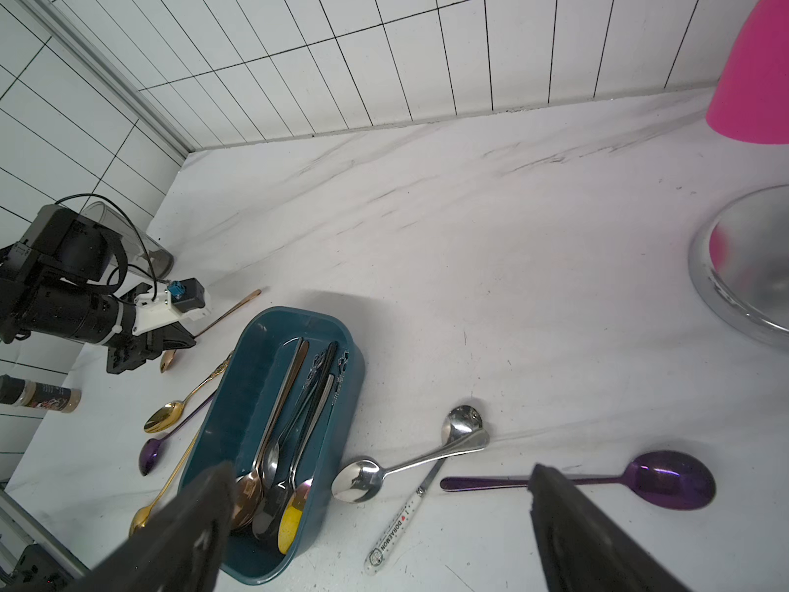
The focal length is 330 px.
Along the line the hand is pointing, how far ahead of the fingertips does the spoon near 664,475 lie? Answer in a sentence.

The spoon near 664,475 lies ahead of the gripper tips, along the gripper axis, by 10.9 cm.

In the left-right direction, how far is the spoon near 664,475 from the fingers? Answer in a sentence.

To line the gripper up with the spoon near 664,475, it needs to move 21.8 cm to the right.

